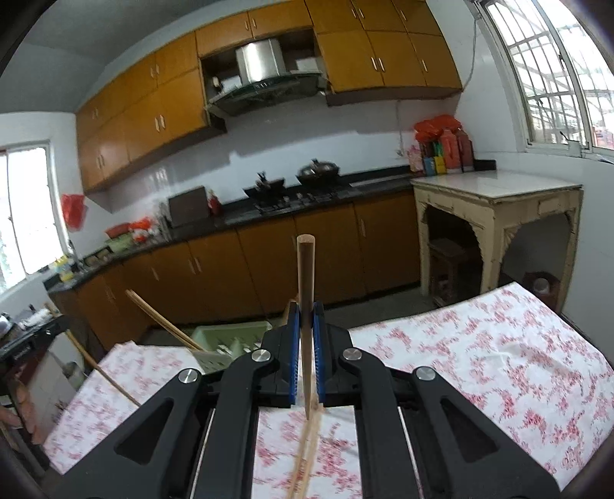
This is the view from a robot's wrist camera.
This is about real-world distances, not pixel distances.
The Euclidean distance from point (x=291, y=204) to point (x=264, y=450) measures 141 cm.
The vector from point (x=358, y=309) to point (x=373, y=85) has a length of 159 cm.
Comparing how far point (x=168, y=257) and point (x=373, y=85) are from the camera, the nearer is point (x=373, y=85).
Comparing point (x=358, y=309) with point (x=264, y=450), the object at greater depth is point (x=358, y=309).
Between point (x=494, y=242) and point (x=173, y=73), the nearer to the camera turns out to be point (x=494, y=242).
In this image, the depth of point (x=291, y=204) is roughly 153 cm.
